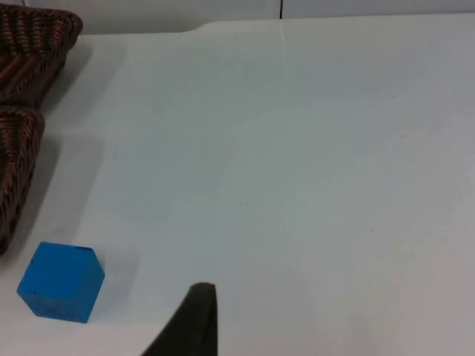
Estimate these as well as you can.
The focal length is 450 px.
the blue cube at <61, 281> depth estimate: 38.2cm
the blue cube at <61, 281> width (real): 6.6cm
